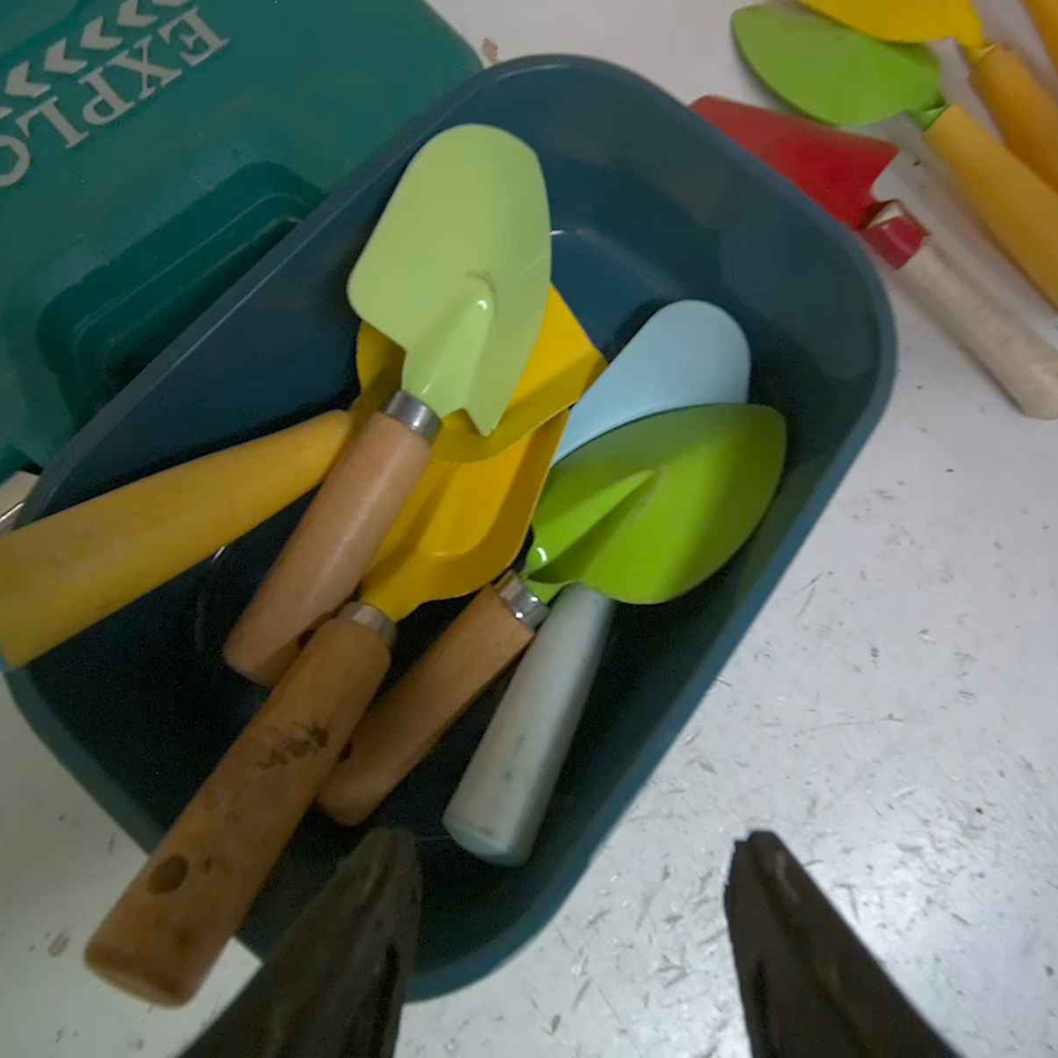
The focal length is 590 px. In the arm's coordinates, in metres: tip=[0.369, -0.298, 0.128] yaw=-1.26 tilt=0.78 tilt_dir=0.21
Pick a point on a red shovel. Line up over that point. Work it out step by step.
Red shovel: at (832, 163)
Spot straight below the gripper: (551, 807)
Offset right in the picture ≈ 0.118 m
Offset up in the picture ≈ 0.232 m
Picture right, in the arm's axes = (cos(yaw), sin(yaw)) = (cos(-1.26), sin(-1.26)) = (0.306, -0.952)
Picture up, in the arm's axes = (-sin(yaw), cos(yaw)) = (0.952, 0.306)
Move = offset right · picture right + offset up · picture up = 0.118 · (0.306, -0.952) + 0.232 · (0.952, 0.306) = (0.257, -0.041) m
New position = tip + move = (0.369, -0.298) + (0.257, -0.041) = (0.626, -0.339) m
Length of the move = √(0.257² + (-0.041)²) = 0.260 m
Lined up to begin with (within 0.02 m)? 0.260 ≥ 0.02, so no
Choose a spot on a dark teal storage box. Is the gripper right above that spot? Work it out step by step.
Dark teal storage box: at (679, 218)
Spot straight below the gripper: (551, 807)
Offset right in the picture ≈ 0.046 m
Offset up in the picture ≈ 0.190 m
Picture right, in the arm's axes = (cos(yaw), sin(yaw)) = (cos(-1.26), sin(-1.26)) = (0.306, -0.952)
Picture up, in the arm's axes = (-sin(yaw), cos(yaw)) = (0.952, 0.306)
Move = offset right · picture right + offset up · picture up = 0.046 · (0.306, -0.952) + 0.190 · (0.952, 0.306) = (0.195, 0.014) m
New position = tip + move = (0.369, -0.298) + (0.195, 0.014) = (0.564, -0.284) m
Length of the move = √(0.195² + 0.014²) = 0.196 m
Lined up (within 0.02 m)? 0.196 ≥ 0.02, so no
